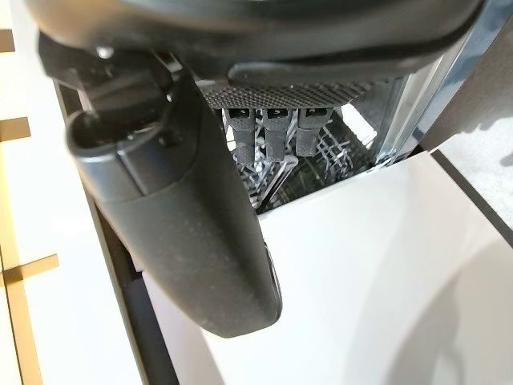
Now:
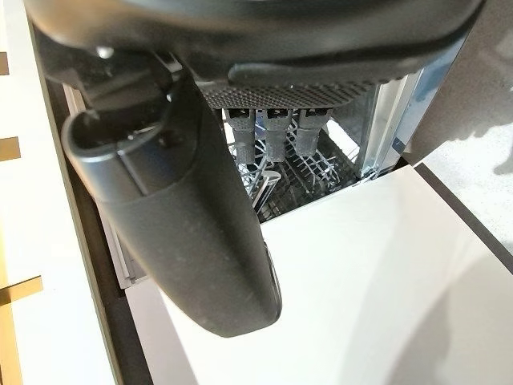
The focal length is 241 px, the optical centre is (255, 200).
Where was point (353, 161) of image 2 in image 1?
[367, 147]
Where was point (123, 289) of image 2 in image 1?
[140, 272]
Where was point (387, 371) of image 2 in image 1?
[398, 357]
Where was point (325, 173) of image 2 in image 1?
[337, 159]
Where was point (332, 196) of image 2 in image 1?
[342, 183]
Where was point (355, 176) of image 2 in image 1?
[369, 162]
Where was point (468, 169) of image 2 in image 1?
[486, 157]
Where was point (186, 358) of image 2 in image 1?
[203, 341]
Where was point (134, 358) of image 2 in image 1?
[153, 341]
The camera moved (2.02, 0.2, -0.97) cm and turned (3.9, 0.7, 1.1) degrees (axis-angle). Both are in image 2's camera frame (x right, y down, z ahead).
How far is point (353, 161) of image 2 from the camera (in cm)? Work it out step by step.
Match in image 1: (367, 147)
Lens distortion: small
With the camera's turn undone = (367, 147) rotated by (-3.9, -0.7, -1.1) degrees = (361, 162)
Parallax in x = 361 - 353 = 8 px, too small to triangulate
Depth: about 58.7 cm
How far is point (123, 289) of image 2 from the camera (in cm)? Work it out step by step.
Match in image 1: (140, 272)
Lens distortion: small
With the camera's turn undone = (140, 272) rotated by (-3.9, -0.7, -1.1) degrees = (135, 293)
Parallax in x = 135 - 123 = 12 px
Pixels from centre = 135 - 255 = -120 px
Depth = (focal length * move right - pixels from centre * move ahead) / parallax = (241 * 2.02 - (-120) * (-0.97)) / 12 = (486.82 - 116.4) / 12 = 370.42 / 12 = 30.9 cm
